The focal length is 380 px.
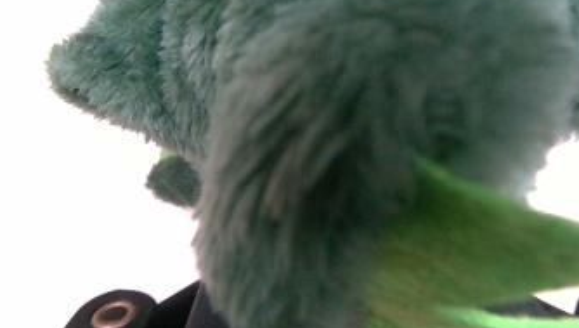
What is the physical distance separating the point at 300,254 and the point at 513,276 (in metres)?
0.031

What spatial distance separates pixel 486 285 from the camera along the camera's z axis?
0.056 meters

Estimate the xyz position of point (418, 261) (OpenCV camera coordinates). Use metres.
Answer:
(0.020, 0.015, 0.058)

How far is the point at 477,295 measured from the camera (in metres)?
0.057

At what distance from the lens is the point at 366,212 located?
5.8 cm

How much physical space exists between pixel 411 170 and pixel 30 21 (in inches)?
7.79

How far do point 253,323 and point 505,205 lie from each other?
0.044 metres

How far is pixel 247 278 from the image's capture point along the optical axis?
0.210 ft

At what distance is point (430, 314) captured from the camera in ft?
0.199

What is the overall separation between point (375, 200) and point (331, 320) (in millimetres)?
23

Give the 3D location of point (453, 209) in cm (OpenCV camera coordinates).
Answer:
(2.3, 0.6, 5.3)

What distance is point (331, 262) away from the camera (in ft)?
0.199

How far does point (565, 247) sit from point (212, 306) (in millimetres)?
57

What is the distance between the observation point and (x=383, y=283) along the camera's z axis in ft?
0.200

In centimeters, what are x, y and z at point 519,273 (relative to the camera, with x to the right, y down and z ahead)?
(3.3, 1.6, 5.3)

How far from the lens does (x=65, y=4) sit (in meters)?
0.178

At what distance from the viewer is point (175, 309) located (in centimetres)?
7.7
